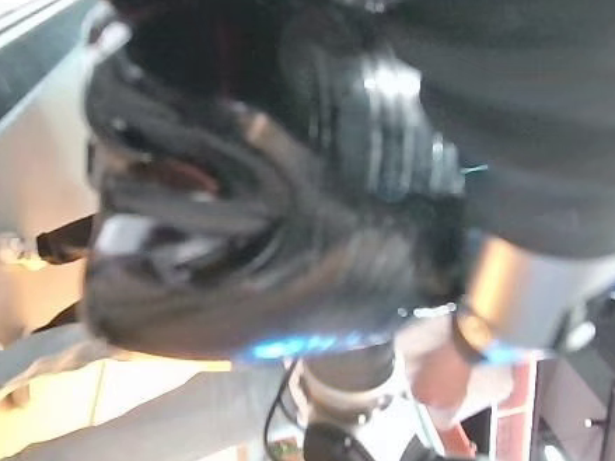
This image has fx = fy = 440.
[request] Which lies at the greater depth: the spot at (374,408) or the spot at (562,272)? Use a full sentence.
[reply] Between the spot at (374,408) and the spot at (562,272), the greater distance from the camera belongs to the spot at (374,408).
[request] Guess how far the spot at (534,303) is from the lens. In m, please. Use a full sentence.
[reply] The distance between the lens and the spot at (534,303) is 0.101m.
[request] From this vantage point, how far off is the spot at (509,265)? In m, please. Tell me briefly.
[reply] The spot at (509,265) lies at roughly 0.096m from the camera.
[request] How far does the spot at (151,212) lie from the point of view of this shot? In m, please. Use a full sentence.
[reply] Along the camera's viewing axis, the spot at (151,212) is 0.091m out.
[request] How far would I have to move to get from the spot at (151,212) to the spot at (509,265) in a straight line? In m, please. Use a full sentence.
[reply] The segment joining the spot at (151,212) and the spot at (509,265) has a length of 0.076m.
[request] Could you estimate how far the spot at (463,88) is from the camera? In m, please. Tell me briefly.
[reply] The depth of the spot at (463,88) is 0.069m.
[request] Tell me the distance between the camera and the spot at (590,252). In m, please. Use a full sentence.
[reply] Along the camera's viewing axis, the spot at (590,252) is 0.085m out.
